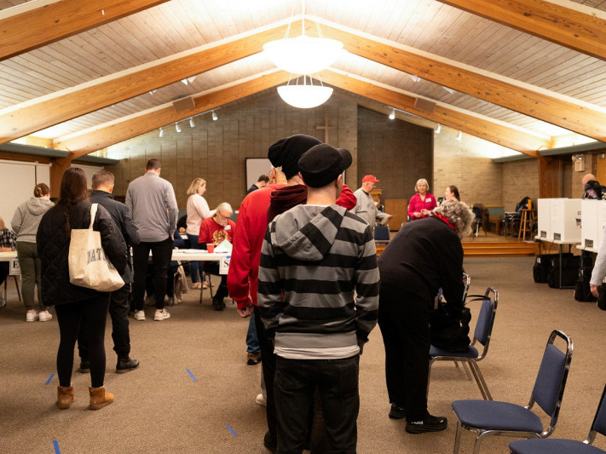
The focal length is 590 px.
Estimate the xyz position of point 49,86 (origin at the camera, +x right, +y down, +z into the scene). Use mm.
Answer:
(-3716, -2065, 8772)

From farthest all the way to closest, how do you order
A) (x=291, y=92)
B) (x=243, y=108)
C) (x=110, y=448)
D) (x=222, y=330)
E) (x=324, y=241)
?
1. (x=243, y=108)
2. (x=291, y=92)
3. (x=222, y=330)
4. (x=110, y=448)
5. (x=324, y=241)

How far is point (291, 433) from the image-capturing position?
218 cm

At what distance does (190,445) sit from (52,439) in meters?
0.83

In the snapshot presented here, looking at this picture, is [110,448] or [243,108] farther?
[243,108]

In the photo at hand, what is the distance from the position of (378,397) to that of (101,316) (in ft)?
6.37

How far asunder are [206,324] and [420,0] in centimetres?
465

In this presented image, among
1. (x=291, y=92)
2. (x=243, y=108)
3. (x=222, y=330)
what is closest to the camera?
(x=222, y=330)

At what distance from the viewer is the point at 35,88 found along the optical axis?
28.4ft

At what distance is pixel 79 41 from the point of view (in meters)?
7.46

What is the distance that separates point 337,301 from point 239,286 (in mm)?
991

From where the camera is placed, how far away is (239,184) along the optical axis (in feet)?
53.5

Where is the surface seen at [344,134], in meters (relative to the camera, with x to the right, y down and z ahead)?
(1.15, -2.55, 16.19)

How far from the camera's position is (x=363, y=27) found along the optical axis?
357 inches

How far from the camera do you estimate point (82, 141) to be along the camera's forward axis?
12.5 meters

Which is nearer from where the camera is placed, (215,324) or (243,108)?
(215,324)

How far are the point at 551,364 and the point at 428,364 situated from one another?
0.88 metres

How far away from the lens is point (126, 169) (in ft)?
52.8

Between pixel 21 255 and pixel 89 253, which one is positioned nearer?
pixel 89 253

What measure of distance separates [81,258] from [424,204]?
19.5ft

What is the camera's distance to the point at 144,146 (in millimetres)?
16123

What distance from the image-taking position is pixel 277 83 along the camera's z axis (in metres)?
13.6

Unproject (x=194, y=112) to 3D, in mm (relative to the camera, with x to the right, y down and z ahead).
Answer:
(-2376, -2508, 13049)
